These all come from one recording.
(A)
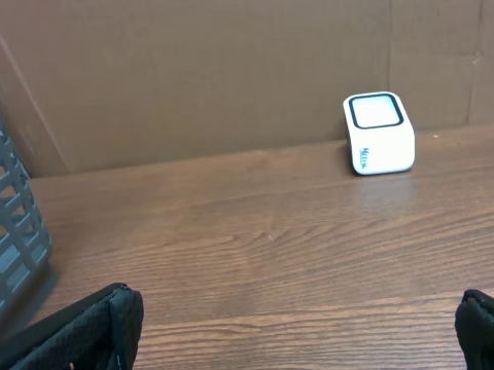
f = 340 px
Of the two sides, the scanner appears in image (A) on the right.
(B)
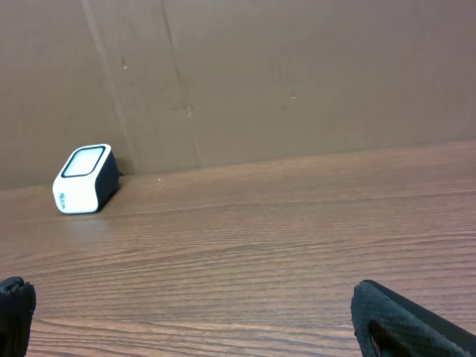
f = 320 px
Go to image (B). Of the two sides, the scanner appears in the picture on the left.
